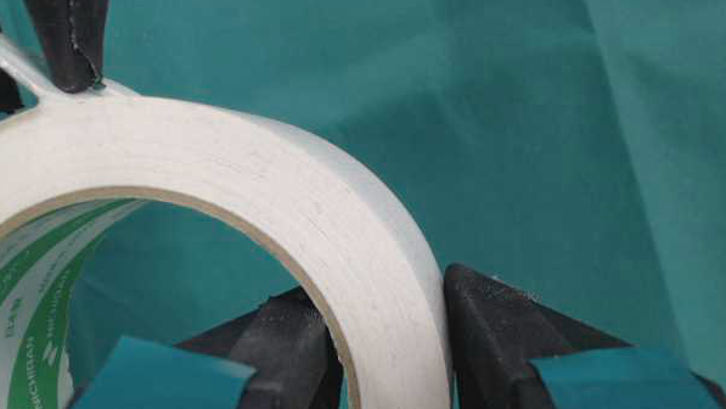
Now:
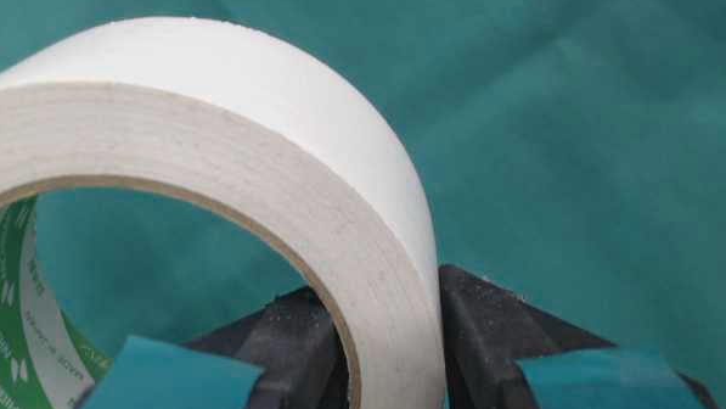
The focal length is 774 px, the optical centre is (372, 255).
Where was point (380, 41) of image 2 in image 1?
out of view
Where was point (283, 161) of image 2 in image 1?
moved
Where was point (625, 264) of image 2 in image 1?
out of view
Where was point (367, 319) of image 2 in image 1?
moved
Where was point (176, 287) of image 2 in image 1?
[351, 116]
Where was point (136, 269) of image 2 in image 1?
[311, 83]
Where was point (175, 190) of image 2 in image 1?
moved
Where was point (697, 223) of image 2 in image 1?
out of view
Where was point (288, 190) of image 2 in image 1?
moved
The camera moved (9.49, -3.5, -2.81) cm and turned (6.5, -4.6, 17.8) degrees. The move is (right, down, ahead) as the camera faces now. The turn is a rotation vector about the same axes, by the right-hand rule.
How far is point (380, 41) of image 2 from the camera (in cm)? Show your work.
Same point in image 1: out of view, so can't triangulate
Depth ≈ 33.7 cm
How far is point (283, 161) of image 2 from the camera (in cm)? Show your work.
Same point in image 1: it moved, so can't triangulate
Depth ≈ 10.6 cm
